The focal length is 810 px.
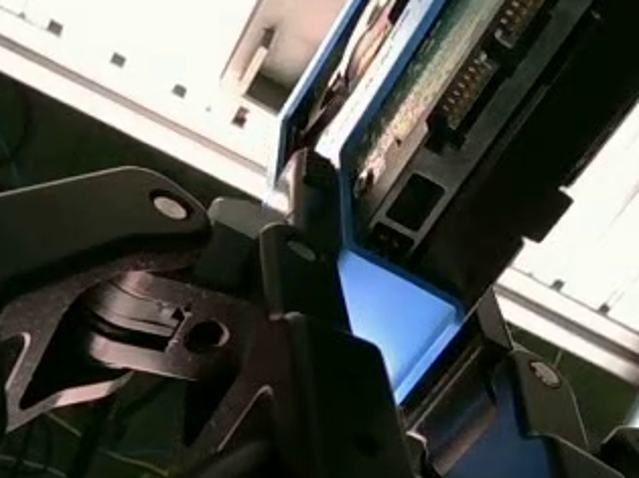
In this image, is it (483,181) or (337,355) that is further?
(483,181)

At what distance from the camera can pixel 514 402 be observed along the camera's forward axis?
11.8cm

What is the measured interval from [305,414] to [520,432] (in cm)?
4.2

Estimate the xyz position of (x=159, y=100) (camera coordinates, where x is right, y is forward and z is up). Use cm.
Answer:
(-9.8, 49.4, 8.4)

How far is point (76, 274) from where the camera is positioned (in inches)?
3.63

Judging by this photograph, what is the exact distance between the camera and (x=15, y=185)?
1.429m

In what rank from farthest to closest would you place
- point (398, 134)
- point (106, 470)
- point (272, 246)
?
1. point (106, 470)
2. point (398, 134)
3. point (272, 246)

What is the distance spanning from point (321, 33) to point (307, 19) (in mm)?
11

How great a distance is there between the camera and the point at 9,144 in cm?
139.8

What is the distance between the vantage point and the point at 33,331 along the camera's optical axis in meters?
0.092

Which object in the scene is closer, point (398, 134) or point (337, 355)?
point (337, 355)

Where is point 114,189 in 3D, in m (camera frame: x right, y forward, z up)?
(-0.027, 0.108, 0.007)

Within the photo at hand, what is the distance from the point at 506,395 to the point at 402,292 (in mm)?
23

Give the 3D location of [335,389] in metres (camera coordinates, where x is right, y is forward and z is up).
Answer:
(0.002, 0.089, -0.017)

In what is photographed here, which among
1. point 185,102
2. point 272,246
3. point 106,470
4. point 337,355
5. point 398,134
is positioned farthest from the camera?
point 106,470

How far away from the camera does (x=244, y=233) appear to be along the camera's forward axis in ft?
0.396

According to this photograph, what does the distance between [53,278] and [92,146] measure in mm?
1368

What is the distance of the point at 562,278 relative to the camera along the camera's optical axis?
21.37 inches

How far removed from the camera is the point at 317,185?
0.473 ft

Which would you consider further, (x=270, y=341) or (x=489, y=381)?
(x=489, y=381)

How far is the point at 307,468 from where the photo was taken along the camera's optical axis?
77 millimetres

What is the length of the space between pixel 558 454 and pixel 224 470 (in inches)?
1.82

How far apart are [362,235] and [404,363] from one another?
24 mm
